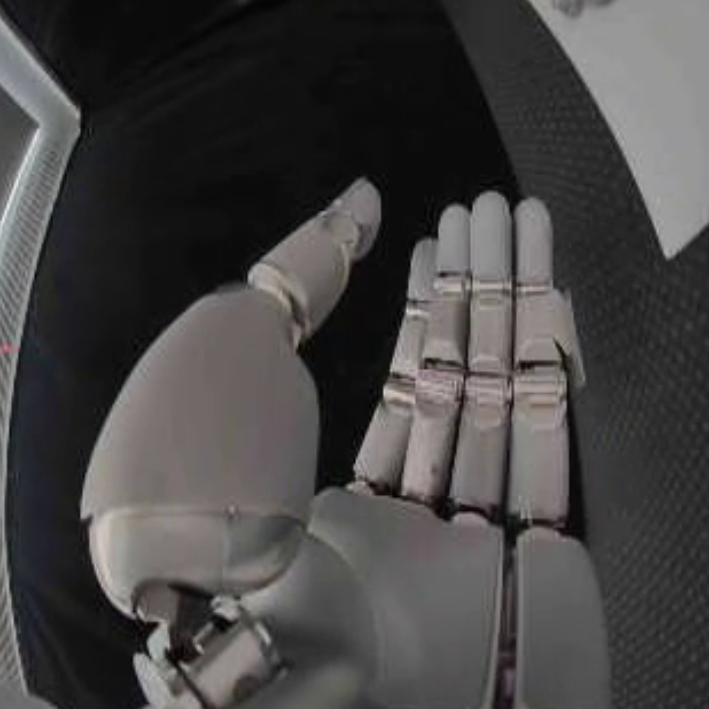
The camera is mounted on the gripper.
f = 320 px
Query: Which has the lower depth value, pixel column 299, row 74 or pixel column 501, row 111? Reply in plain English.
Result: Weighing pixel column 299, row 74 against pixel column 501, row 111 for camera distance, the nearer is pixel column 501, row 111.
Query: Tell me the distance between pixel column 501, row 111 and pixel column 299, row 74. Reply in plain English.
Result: Between pixel column 501, row 111 and pixel column 299, row 74, the distance is 837 mm.
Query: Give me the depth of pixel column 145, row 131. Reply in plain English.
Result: The distance between the lens and pixel column 145, row 131 is 994 mm.
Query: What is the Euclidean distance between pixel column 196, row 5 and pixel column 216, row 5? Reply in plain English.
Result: Taking depth into account, pixel column 196, row 5 and pixel column 216, row 5 are 91 mm apart.
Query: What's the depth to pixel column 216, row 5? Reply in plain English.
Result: Pixel column 216, row 5 sits 892 mm from the camera.
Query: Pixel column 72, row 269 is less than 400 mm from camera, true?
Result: nope
